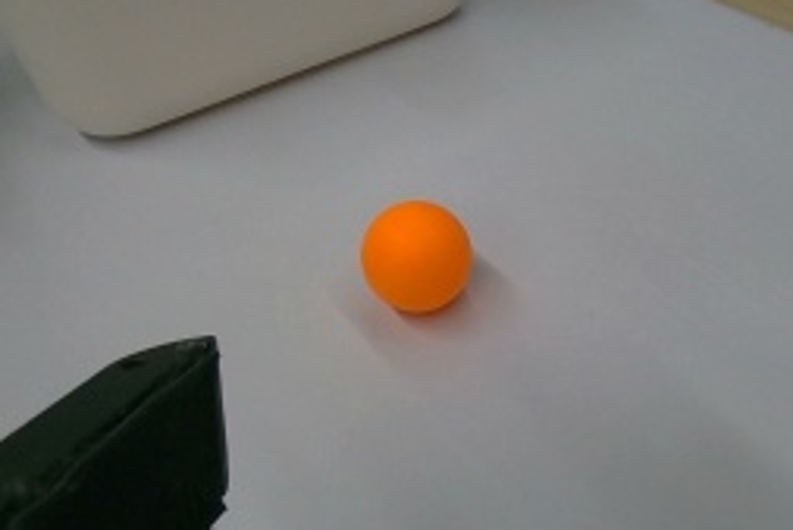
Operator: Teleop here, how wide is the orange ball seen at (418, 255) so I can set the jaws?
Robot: I'd say 3.8cm.
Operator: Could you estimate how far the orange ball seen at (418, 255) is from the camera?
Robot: Depth: 23.2cm.
